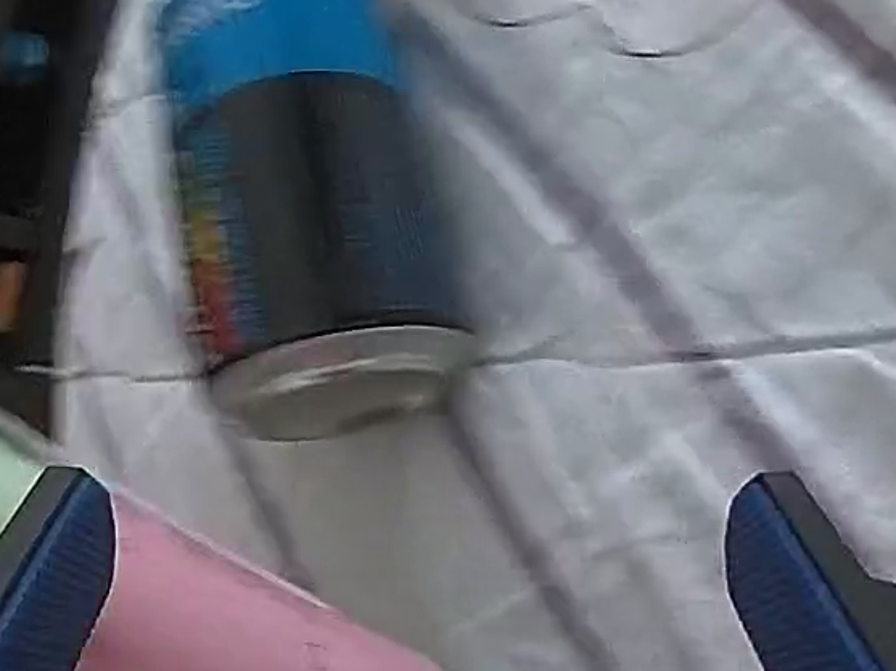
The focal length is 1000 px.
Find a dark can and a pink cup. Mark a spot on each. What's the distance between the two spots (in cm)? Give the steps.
Dark can: pixel (327, 300), depth ≈ 20.5 cm
Pink cup: pixel (201, 657), depth ≈ 13.2 cm
Gap in the image plane ≈ 4.9 cm
Depth gap = 20.5 - 13.2 = 7.3 cm
Distance = sqrt(gap in the image plane^2 + depth gap^2) = sqrt(4.9^2 + 7.3^2) = 8.8 cm
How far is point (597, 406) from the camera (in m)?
0.21
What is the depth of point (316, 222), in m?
0.21
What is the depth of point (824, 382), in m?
0.18
